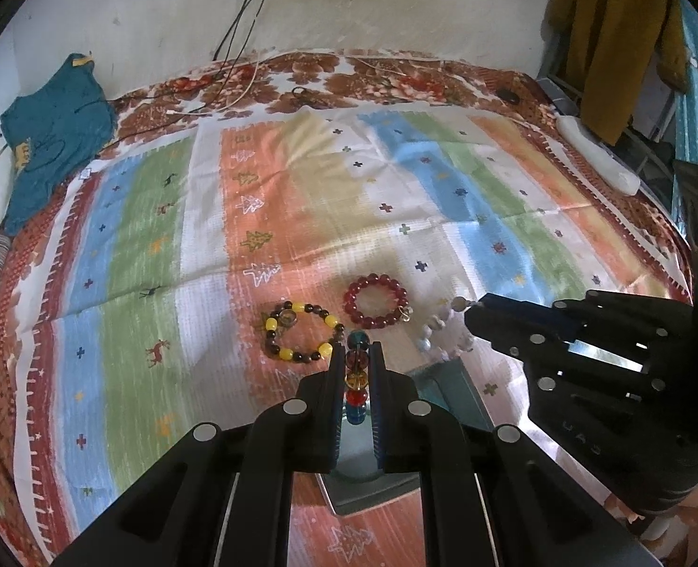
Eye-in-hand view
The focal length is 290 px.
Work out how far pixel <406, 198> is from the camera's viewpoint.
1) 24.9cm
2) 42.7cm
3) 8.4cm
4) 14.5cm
2
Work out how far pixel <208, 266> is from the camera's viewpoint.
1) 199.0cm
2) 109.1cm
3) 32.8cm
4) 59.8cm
3
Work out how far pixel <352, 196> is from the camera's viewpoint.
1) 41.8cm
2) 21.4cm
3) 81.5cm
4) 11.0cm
1
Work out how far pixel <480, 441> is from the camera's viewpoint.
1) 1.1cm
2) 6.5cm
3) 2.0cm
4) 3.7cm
2
